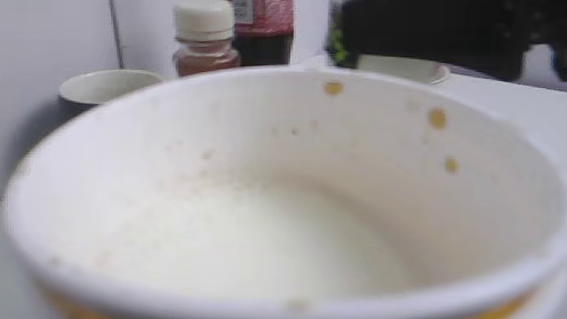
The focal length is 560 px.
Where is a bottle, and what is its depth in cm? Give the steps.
Location: (205, 24)
Edge pixels: (178, 40), (232, 32)
Apparent size = √((232 - 178)² + (40 - 32)²) = 55 px
Physical size ≈ 3.1 cm
Depth = focal length · physical size / apparent size = 560 · 3.1 / 55 = 31.6 cm
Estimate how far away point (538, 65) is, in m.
0.69
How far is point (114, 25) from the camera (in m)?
0.51
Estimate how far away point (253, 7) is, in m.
0.45
